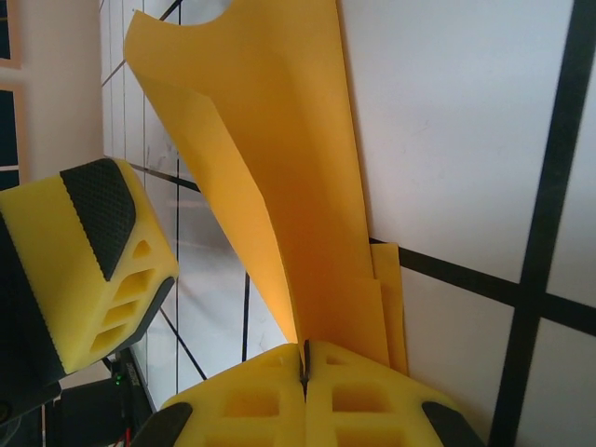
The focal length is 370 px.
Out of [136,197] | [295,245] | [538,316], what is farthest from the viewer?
[295,245]

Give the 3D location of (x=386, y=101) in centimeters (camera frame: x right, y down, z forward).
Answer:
(1.9, -2.8, 8.0)

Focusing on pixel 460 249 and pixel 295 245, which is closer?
pixel 460 249

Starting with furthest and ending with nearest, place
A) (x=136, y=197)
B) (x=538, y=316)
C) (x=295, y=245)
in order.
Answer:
(x=295, y=245)
(x=136, y=197)
(x=538, y=316)

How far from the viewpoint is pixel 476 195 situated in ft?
0.209

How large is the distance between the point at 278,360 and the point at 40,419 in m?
0.364

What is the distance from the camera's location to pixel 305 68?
97 millimetres

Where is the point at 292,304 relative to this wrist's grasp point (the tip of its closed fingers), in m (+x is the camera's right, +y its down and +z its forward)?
(-0.003, -0.014, 0.007)

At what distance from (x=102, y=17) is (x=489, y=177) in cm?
59.6

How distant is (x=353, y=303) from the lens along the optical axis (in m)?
0.088

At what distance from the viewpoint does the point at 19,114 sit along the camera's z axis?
529 mm

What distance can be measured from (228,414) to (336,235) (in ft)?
0.151

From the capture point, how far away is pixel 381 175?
8.2 centimetres

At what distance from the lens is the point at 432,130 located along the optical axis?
0.071 m

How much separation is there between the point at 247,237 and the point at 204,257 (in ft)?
0.225

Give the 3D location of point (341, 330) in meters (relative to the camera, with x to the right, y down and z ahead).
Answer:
(0.011, 0.025, 0.091)

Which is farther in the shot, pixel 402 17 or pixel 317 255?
pixel 317 255

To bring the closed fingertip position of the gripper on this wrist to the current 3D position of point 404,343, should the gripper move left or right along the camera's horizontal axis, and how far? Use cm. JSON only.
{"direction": "right", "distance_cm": 2.1}

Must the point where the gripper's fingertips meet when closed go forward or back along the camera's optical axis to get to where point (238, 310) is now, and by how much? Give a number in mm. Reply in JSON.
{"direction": "forward", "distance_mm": 60}

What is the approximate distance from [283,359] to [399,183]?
0.149ft

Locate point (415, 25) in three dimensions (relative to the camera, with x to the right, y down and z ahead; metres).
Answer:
(0.024, -0.040, 0.073)

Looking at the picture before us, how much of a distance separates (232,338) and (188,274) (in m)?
0.065

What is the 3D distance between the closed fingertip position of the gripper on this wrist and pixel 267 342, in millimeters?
42

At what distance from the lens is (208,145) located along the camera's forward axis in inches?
5.22

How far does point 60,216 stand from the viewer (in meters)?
0.089

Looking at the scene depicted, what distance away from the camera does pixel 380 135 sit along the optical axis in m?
0.082

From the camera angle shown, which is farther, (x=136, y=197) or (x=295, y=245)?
(x=295, y=245)
